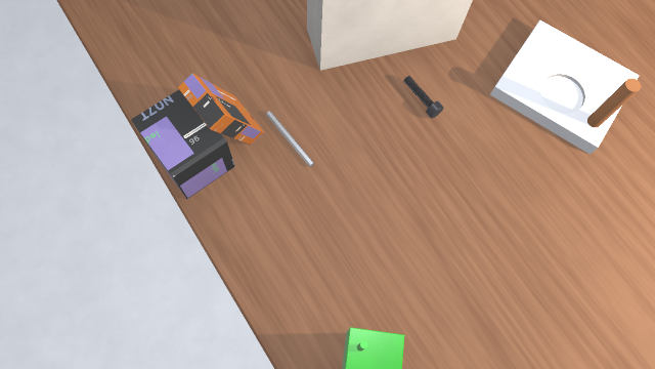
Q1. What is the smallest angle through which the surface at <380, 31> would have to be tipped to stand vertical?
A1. About 0°.

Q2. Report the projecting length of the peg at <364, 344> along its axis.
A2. About 2.8 cm.

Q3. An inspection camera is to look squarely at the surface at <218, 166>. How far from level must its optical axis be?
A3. About 0°.

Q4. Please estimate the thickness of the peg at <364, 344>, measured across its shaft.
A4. About 0.5 cm.

